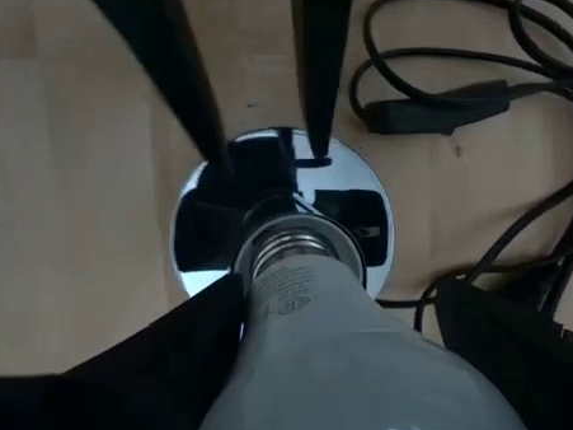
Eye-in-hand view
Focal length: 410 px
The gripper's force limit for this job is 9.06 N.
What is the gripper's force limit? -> The gripper's force limit is 9.06 N.
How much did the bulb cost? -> Can't tell from the photo.
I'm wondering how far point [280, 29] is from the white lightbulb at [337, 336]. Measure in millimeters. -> The distance is about 163 millimetres.
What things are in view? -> A white lightbulb, a lamp base with a shiny round plate, black cords with an inline switch, black gripper parts and a wooden surface are in view.
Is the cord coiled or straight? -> The cord is loosely coiled.
